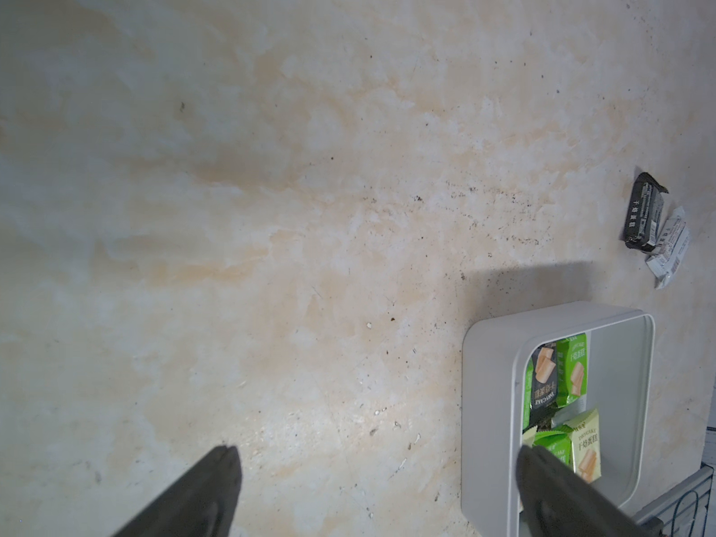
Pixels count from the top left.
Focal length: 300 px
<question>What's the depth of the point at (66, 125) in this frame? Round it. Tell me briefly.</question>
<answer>Estimated at 14cm.</answer>
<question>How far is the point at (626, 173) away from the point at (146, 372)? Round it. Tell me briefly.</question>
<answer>Approximately 48cm.</answer>
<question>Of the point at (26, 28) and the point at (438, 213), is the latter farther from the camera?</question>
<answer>yes</answer>
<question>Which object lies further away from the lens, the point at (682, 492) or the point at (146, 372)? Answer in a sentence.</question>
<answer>The point at (682, 492) is further away.</answer>
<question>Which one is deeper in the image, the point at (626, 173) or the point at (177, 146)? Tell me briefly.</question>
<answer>the point at (626, 173)</answer>
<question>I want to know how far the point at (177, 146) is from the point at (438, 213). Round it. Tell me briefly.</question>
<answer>About 17cm.</answer>
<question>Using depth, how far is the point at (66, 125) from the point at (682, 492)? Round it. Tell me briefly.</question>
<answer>Straight line: 85cm.</answer>
